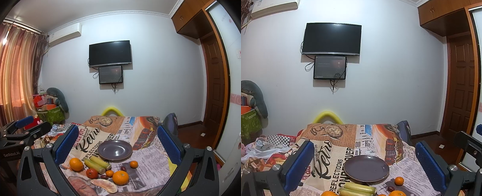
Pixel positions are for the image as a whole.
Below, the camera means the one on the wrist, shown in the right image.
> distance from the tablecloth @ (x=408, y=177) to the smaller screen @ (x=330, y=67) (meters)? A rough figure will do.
1.35m
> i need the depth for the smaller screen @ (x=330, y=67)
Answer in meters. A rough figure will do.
1.40m
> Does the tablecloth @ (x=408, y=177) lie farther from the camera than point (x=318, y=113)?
no
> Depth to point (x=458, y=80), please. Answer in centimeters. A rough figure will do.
166cm
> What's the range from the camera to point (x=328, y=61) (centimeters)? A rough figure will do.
139cm
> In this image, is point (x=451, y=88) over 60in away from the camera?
yes
